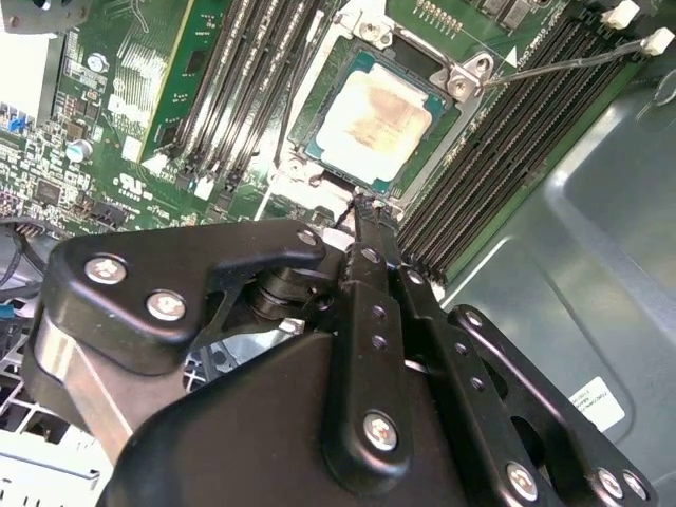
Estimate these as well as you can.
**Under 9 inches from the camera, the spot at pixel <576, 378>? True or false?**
true

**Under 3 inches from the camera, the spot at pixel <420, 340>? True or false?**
false

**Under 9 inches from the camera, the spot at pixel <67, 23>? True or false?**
true

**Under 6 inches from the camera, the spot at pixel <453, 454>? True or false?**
true

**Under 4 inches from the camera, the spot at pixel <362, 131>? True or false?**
false

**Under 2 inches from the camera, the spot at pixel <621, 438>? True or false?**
false

